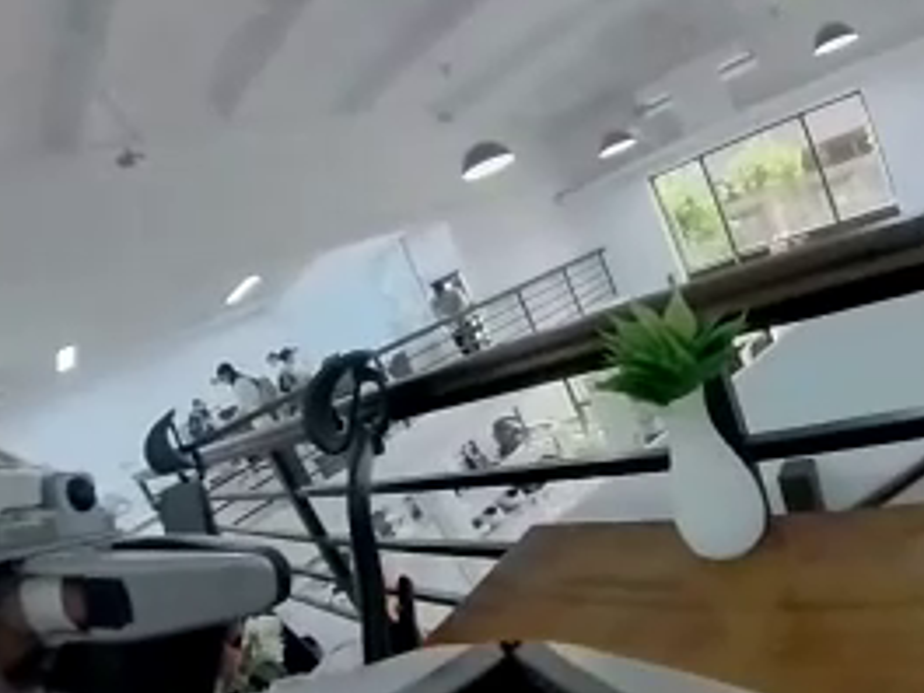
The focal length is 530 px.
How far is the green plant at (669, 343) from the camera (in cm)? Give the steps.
Real size: about 11.5 cm
Opposite edges: (649, 405), (684, 302)
Size in pixels = sqrt((684 - 649)^2 + (405 - 302)^2) = 109 px
Distance from the camera = focal length * real size / size in pixels = 530 * 11.5 / 109 = 55.9 cm
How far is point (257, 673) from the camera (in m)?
1.062
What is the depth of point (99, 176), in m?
3.754
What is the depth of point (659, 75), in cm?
579.9
